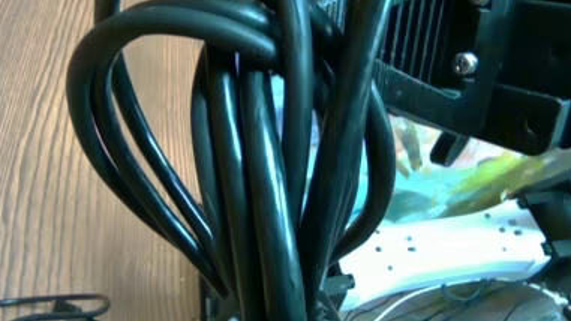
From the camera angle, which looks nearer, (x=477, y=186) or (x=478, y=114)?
(x=478, y=114)

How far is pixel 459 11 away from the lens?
144 millimetres

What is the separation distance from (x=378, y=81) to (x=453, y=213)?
151.4 cm

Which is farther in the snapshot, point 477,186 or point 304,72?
point 477,186

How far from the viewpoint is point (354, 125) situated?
3.21 inches

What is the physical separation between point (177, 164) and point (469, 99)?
0.493 meters

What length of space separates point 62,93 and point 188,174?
0.172 meters

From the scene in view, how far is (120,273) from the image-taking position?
47.6cm

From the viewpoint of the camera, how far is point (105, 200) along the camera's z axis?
511 mm

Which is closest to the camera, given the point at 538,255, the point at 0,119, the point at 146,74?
the point at 538,255

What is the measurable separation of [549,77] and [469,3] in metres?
0.036

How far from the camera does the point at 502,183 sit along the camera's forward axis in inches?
56.35

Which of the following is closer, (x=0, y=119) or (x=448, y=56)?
(x=448, y=56)

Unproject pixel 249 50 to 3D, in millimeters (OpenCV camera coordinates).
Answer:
(-6, -18, 80)

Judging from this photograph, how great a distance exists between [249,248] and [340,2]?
2.52 inches

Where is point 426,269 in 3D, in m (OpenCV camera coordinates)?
(0.118, 0.090, 0.410)

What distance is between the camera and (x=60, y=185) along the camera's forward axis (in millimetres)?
486

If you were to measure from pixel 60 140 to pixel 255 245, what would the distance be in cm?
49.3

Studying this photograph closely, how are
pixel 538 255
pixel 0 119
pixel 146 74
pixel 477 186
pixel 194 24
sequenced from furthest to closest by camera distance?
1. pixel 477 186
2. pixel 146 74
3. pixel 0 119
4. pixel 538 255
5. pixel 194 24

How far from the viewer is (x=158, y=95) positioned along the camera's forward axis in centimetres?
65.6

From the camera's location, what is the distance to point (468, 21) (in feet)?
0.475

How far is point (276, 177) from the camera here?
7.9 cm

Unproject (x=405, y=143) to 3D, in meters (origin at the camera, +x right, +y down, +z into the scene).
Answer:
(0.291, -0.043, 1.179)
